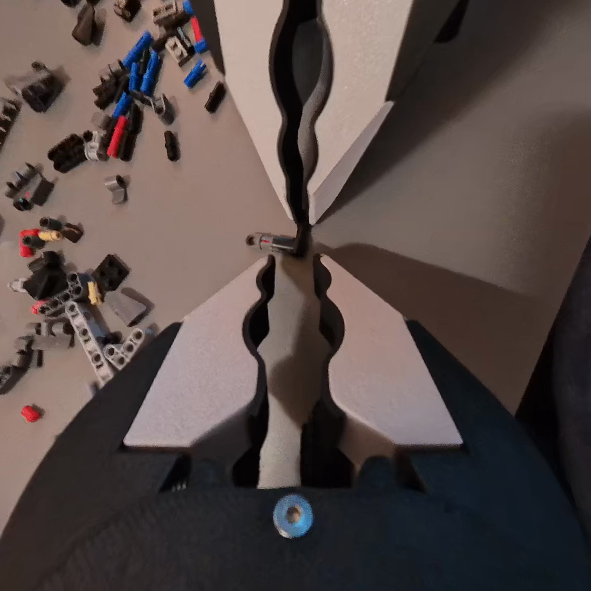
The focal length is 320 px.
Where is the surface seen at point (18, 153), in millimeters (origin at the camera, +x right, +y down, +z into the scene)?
(-176, -91, 204)

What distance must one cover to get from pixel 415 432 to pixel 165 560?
0.156 ft

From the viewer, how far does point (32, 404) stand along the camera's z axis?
0.18 meters

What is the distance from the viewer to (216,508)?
50 millimetres

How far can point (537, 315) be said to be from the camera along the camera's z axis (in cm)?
13.5

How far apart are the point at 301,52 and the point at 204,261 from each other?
122 millimetres

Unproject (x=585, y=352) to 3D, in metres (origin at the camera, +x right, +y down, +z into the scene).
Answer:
(0.141, 0.028, 0.156)

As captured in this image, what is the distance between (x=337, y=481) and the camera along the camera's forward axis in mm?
146

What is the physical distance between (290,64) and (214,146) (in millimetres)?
73

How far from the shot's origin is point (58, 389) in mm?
182

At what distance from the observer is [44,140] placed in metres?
0.20

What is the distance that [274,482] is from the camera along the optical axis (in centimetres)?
15.2

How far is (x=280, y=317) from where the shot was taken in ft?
0.52

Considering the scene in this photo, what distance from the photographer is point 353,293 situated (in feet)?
0.35

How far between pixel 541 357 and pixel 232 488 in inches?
6.62

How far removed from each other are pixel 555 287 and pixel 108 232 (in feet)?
0.74

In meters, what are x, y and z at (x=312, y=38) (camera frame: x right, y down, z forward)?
(0.009, -0.136, 0.168)

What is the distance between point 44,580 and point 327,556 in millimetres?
38
